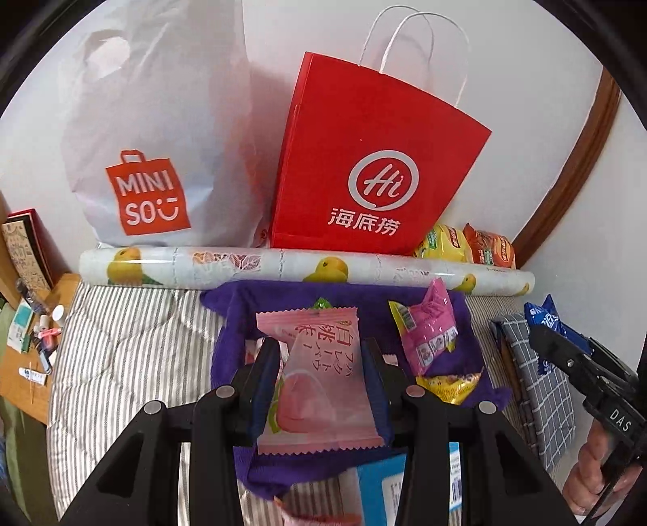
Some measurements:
Guess how far the spot at 461,276 is from the lens.
Answer:
35.3 cm
Find the distance between the spot at 279,299 and the camera.
Answer:
28.5 cm
how far away is the spot at 151,117 from the camera in this shot
Answer:
13.1 cm
What's the z-distance of the spot at 183,127 from the camera?
Answer:
15.0 cm
From the camera, how far is the spot at 480,359?
Answer:
29.3 cm
depth from camera for the spot at 218,264
Answer:
25.4 cm
Give me the direct distance from the spot at 279,299 to the spot at 183,127.
Answer:
20.8 cm
